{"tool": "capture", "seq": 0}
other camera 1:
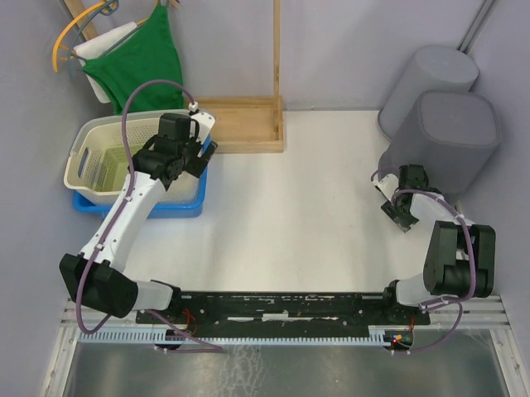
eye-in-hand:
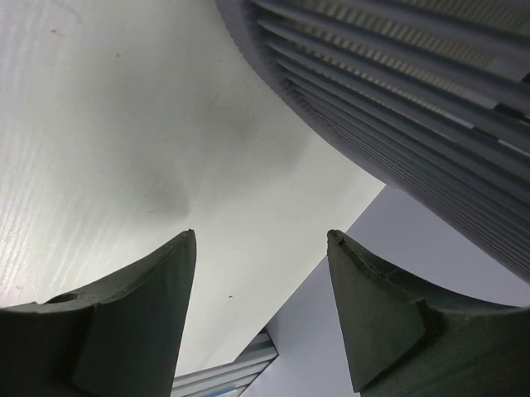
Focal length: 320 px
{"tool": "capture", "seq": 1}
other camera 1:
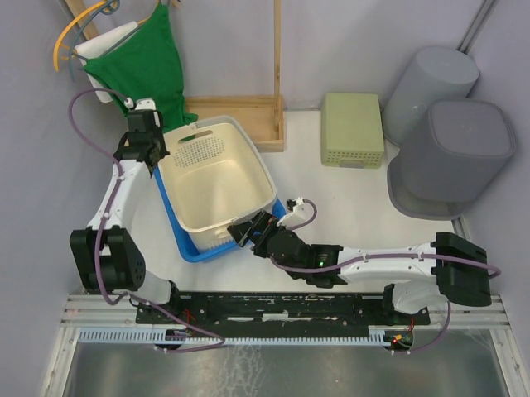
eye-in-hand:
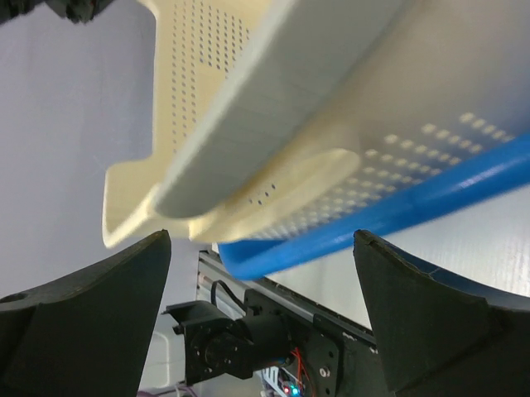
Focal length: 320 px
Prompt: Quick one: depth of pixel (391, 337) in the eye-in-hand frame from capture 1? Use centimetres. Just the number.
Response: 10.6

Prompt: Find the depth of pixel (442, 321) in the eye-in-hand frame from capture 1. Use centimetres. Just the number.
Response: 7.6

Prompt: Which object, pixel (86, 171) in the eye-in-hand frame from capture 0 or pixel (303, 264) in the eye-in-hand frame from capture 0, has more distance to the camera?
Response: pixel (303, 264) in the eye-in-hand frame from capture 0

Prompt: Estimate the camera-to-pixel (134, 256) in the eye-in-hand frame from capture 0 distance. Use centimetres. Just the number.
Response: 16.1

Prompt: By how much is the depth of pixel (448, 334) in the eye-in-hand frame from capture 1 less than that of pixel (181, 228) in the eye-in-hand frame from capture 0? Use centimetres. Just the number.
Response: 9.0

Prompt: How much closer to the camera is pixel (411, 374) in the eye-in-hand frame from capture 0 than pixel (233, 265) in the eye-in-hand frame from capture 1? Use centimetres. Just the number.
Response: 23.6

